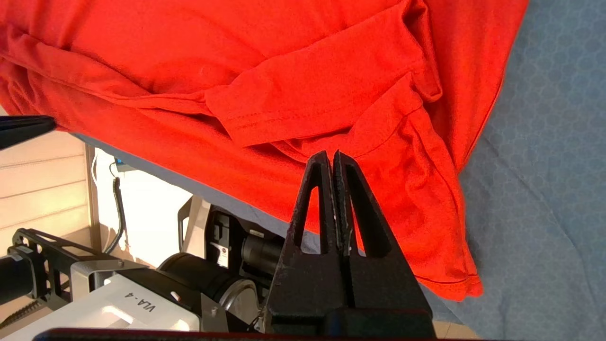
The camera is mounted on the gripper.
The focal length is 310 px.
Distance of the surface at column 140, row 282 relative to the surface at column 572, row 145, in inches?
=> Best guess: 22.8 in.
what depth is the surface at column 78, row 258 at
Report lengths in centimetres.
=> Its depth is about 55.0 cm.
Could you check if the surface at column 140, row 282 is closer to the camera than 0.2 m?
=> Nope
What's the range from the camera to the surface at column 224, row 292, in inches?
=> It's 21.3 in away.
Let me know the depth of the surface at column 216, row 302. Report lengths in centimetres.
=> Close to 52.4 cm.
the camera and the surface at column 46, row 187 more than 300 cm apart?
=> Nope
